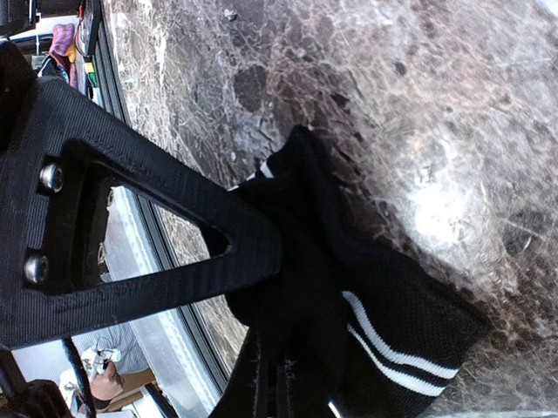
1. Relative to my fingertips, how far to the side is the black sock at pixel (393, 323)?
right: 30 millimetres
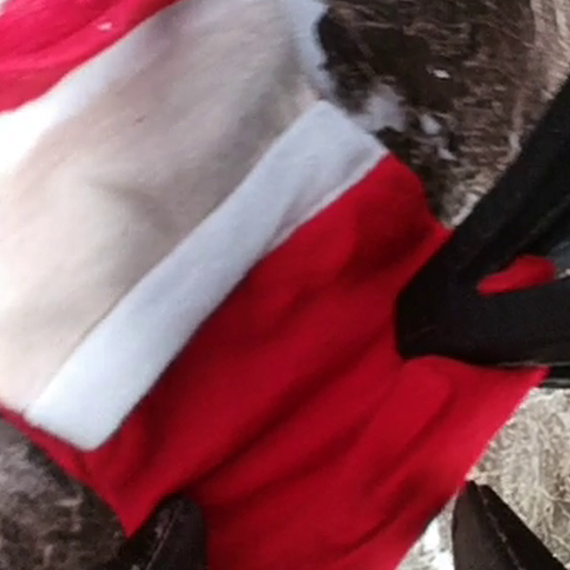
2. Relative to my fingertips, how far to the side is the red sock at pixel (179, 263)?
left: 25 millimetres
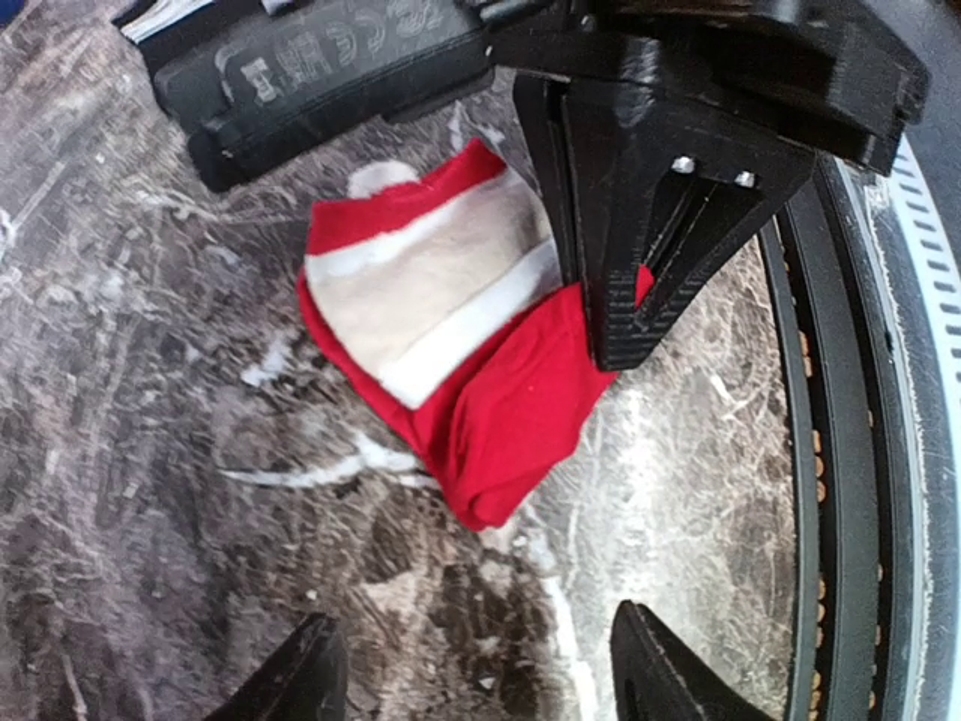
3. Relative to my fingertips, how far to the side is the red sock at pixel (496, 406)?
right: 4 millimetres
